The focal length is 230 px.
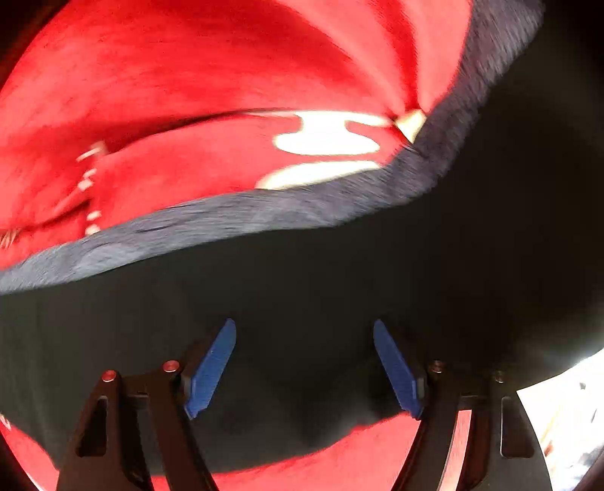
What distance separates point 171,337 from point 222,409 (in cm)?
5.2

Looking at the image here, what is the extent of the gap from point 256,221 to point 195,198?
53 millimetres

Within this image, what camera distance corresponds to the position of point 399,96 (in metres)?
0.186

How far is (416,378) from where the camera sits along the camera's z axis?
6.6 cm

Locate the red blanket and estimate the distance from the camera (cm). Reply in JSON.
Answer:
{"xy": [188, 94], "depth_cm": 14.1}

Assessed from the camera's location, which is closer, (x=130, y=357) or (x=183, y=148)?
(x=130, y=357)

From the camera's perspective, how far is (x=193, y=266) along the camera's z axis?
14.1 cm

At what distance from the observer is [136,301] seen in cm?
12.5

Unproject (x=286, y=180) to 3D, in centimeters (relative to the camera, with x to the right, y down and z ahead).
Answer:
(-1.3, -6.0, 17.5)

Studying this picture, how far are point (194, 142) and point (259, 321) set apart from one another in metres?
0.156

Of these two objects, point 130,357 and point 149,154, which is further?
point 149,154

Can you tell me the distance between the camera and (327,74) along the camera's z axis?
6.01 inches

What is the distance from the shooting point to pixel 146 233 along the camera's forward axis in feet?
0.463

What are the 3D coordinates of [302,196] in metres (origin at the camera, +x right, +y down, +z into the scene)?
(-0.001, -0.041, 0.157)

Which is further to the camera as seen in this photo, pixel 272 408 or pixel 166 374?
pixel 272 408

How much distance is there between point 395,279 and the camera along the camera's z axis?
5.80 inches

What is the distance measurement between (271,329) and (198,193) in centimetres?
11.4

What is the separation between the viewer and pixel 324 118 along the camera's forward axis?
20.0cm
